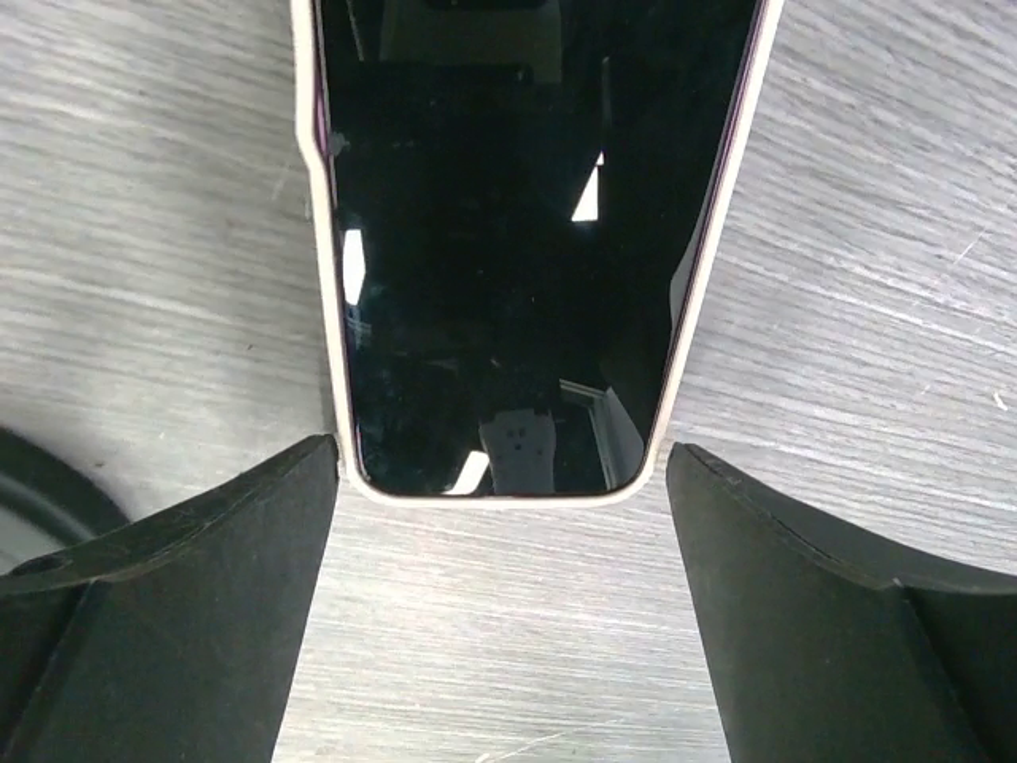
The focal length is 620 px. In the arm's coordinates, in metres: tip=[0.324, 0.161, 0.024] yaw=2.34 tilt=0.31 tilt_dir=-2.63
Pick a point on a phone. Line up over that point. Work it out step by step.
Phone: at (525, 162)
Going straight down, the gripper lands at: (498, 451)
Gap right in the image ≈ 0.005 m
Gap up in the image ≈ 0.068 m
Image right, in the arm's axes = (cos(yaw), sin(yaw)) = (cos(2.34), sin(2.34)) = (-0.696, 0.718)
Image up, in the arm's axes = (-sin(yaw), cos(yaw)) = (-0.718, -0.696)
Move = gap right · image right + gap up · image up = 0.005 · (-0.696, 0.718) + 0.068 · (-0.718, -0.696) = (-0.052, -0.044) m
New position = tip + move = (0.324, 0.161) + (-0.052, -0.044) = (0.272, 0.117) m
Distance to move = √((-0.052)² + (-0.044)²) = 0.068 m
Already lined up (within 0.02 m)? 0.068 ≥ 0.02, so no
